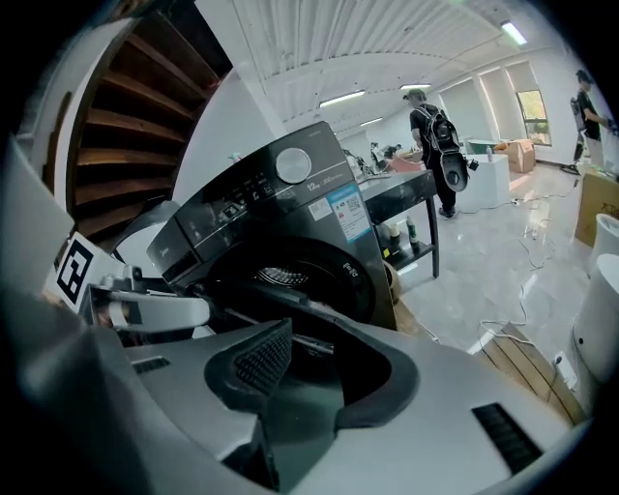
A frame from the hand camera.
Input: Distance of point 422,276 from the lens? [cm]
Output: 109.1
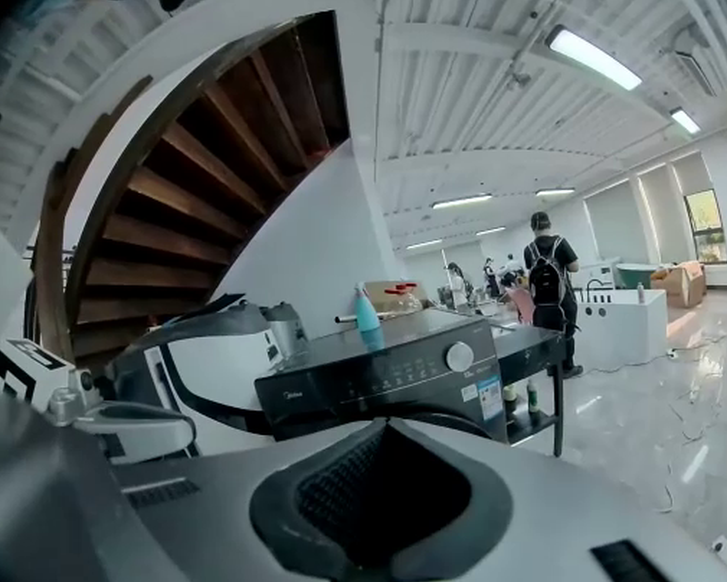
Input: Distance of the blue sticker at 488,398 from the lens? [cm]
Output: 43.1
